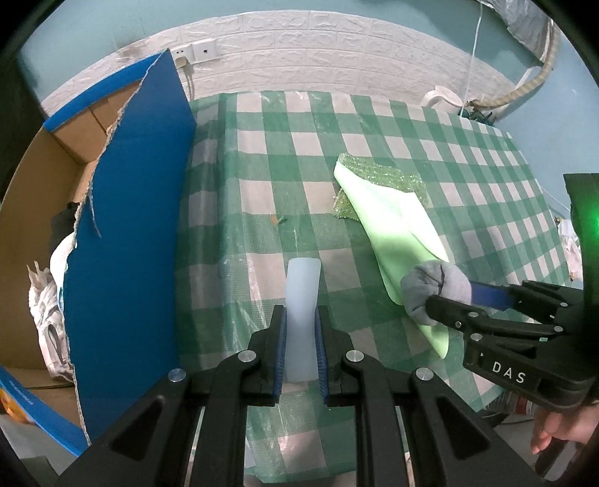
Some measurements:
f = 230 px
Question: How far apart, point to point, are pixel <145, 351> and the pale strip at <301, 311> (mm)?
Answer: The distance of pixel <145, 351> from the pale strip at <301, 311> is about 101 mm.

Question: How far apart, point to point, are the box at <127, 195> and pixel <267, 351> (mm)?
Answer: The distance of the box at <127, 195> from pixel <267, 351> is about 117 mm.

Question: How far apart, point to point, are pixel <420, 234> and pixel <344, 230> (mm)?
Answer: The distance of pixel <420, 234> from pixel <344, 230> is about 70 mm.

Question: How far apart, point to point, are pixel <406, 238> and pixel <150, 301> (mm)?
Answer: The distance of pixel <406, 238> from pixel <150, 301> is about 201 mm.

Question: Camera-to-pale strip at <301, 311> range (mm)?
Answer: The depth of the pale strip at <301, 311> is 124 mm.

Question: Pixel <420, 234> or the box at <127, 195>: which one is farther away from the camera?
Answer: Ranking pixel <420, 234> and the box at <127, 195> by depth, the farther comes out as pixel <420, 234>.

